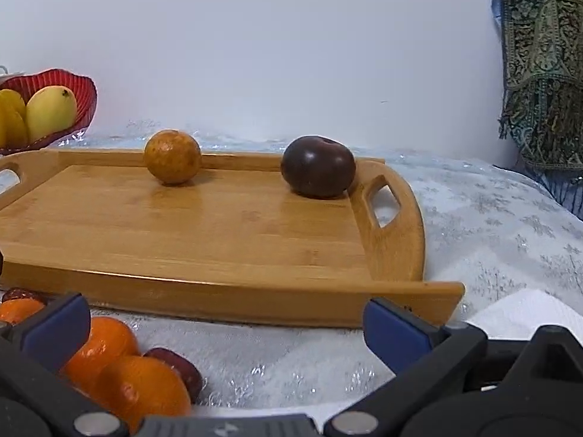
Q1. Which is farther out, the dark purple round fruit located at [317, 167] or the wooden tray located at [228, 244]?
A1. dark purple round fruit

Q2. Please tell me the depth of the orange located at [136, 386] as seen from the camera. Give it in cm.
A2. 14.6

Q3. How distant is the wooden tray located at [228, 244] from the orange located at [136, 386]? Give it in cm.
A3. 15.6

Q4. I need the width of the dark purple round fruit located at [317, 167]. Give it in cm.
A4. 6.4

